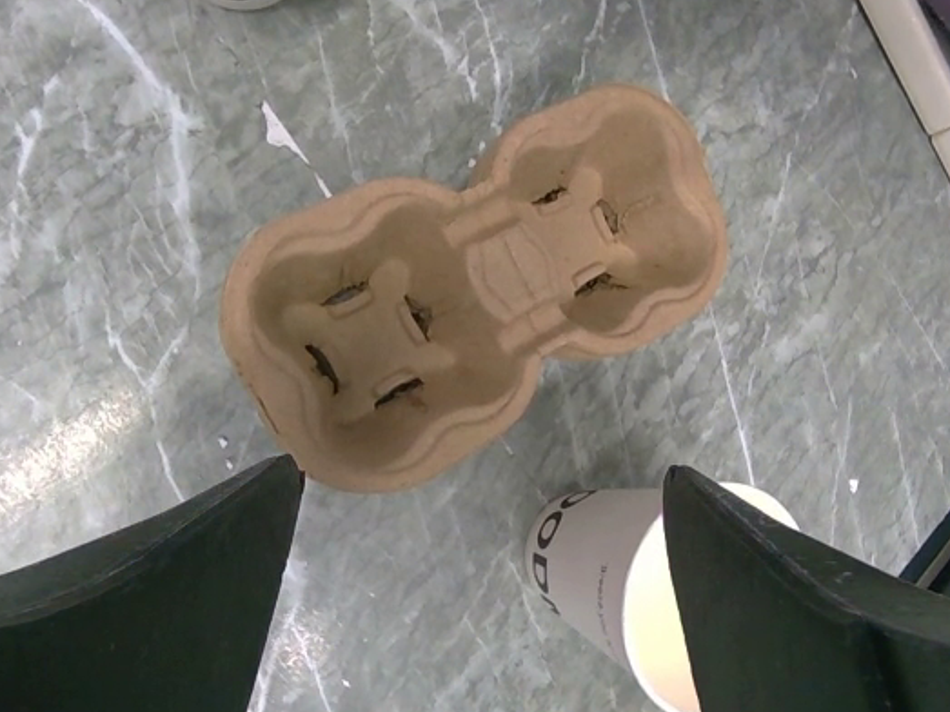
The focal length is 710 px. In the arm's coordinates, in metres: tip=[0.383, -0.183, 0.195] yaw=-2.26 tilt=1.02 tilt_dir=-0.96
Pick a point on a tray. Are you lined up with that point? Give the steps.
Tray: at (473, 282)
Where the gripper would land if lowered vertically: (367, 468)
Error right in the picture ~ 0.040 m
Error up in the picture ~ 0.071 m
Picture right, in the arm's axes = (cos(yaw), sin(yaw)) = (cos(-2.26), sin(-2.26)) = (-0.636, -0.772)
Picture up, in the arm's axes = (-sin(yaw), cos(yaw)) = (0.772, -0.636)
Move = error right * picture right + error up * picture up = 0.040 * (-0.636, -0.772) + 0.071 * (0.772, -0.636) = (0.029, -0.076) m
Goal = tip + move = (0.383, -0.183) + (0.029, -0.076) = (0.412, -0.259) m
Distance to move = sqrt(0.029**2 + (-0.076)**2) = 0.081 m
Lined up (within 0.02 m)? 0.081 >= 0.02, so no
